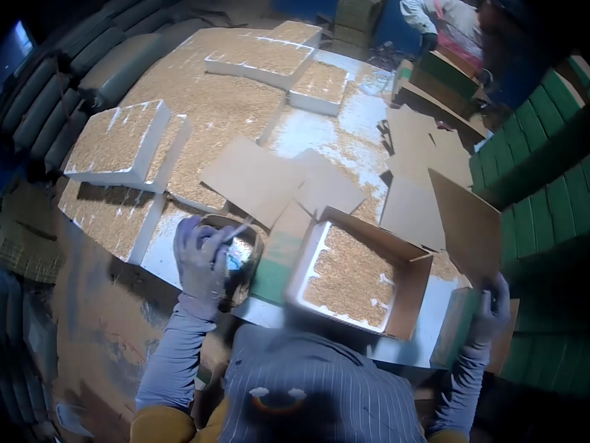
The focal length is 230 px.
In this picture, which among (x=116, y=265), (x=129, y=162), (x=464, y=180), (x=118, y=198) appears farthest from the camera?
(x=116, y=265)

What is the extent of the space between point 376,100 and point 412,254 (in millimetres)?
682

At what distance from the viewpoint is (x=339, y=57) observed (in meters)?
0.921

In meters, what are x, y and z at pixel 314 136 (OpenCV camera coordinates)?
(0.067, -0.290, 0.737)

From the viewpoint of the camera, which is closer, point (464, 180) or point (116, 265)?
point (464, 180)

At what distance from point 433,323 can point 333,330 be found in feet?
1.113

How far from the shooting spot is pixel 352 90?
0.828m

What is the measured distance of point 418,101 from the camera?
0.723 m

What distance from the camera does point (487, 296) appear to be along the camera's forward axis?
0.241 meters

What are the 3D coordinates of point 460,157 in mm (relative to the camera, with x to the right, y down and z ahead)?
(667, -265, 707)

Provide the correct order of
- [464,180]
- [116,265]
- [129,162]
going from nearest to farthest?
[129,162] < [464,180] < [116,265]

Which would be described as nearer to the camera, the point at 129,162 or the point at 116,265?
the point at 129,162

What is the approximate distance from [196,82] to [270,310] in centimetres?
86.5

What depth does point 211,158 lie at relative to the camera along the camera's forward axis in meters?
0.607

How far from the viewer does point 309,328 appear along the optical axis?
50.7cm

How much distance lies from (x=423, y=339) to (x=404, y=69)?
1.037 m

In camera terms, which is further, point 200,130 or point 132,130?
point 200,130

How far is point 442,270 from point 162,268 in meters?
0.890

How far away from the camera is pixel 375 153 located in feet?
2.406

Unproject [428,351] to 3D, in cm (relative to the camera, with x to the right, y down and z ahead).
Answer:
(42.3, 40.7, 53.7)

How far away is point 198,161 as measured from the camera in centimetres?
60.6

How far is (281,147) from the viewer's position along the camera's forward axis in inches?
28.13

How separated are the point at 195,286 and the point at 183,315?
59mm
